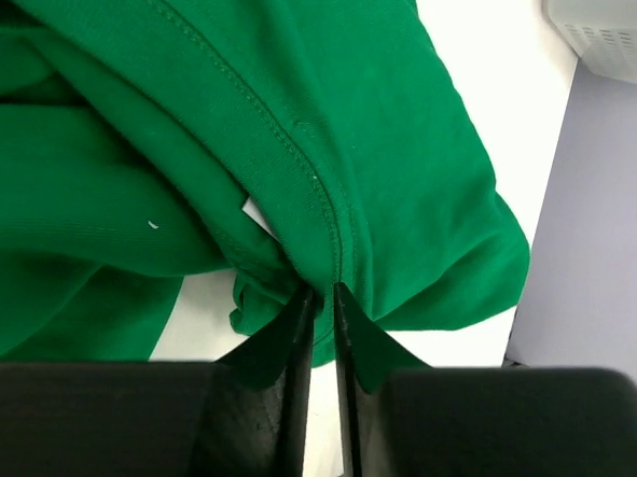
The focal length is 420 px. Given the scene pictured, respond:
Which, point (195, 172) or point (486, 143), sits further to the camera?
point (486, 143)

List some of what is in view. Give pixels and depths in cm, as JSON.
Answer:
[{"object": "green t-shirt", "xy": [338, 125], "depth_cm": 14.1}]

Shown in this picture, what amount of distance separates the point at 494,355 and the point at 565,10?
0.340 m

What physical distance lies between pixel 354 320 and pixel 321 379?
0.157 m

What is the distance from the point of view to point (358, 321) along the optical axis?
0.107 m

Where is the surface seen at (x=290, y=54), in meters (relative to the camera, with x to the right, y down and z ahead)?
(-0.008, -0.052, 0.119)

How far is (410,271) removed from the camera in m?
0.171

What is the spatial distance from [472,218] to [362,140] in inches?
2.65

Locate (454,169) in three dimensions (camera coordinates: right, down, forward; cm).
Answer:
(5.8, -3.0, 18.0)

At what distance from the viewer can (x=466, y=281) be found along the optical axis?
19.4 cm

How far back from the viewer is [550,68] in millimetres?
391

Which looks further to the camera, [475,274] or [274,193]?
[475,274]

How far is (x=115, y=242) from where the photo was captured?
0.114 m

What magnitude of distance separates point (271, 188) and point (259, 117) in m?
0.020

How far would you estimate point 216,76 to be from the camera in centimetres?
10.9

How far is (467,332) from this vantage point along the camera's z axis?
39.3 centimetres

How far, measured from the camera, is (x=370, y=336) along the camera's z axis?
0.097 metres

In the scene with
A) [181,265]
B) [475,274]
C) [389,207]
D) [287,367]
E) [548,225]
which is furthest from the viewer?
[548,225]
